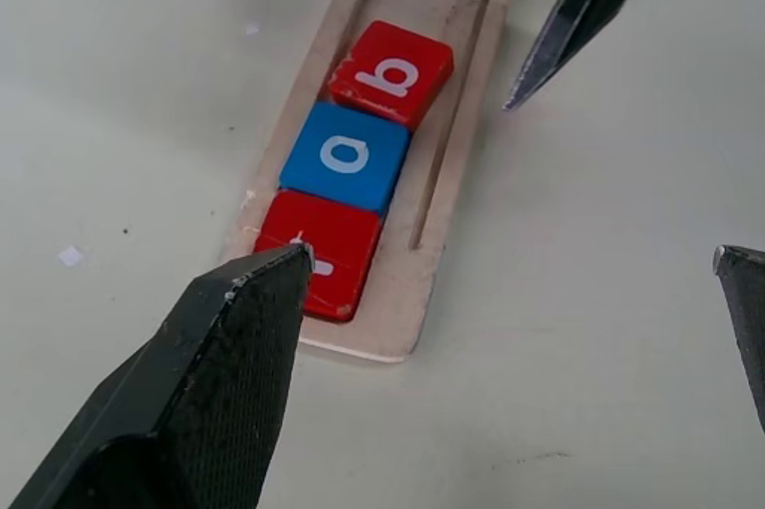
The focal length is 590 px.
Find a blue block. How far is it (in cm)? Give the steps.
Location: (347, 154)
Edge pixels: (296, 142), (398, 171)
Size in pixels = √((398 − 296)² + (171 − 142)²) = 106 px
Actual size ≈ 3.2 cm
Distance from the camera = focal length × actual size ÷ size in pixels = 590 × 3.2 ÷ 106 = 17.8 cm
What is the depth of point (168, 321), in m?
0.068
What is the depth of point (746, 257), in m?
0.092
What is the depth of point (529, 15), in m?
0.218
